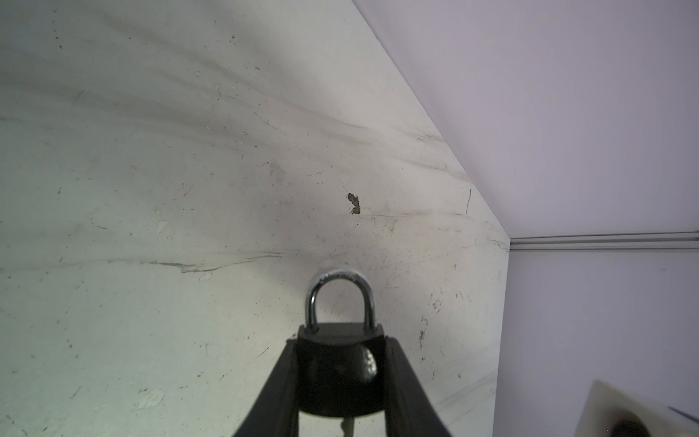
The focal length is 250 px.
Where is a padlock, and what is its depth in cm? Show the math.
Location: (340, 349)
Opposite edges: (297, 342), (384, 342)
Size in pixels = 384 - 297 = 87 px
Physical size ≈ 3.1 cm
Distance from the camera = focal length · physical size / size in pixels = 250 · 3.1 / 87 = 8.9 cm
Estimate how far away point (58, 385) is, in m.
0.168
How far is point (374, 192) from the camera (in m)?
0.387
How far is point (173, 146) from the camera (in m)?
0.224
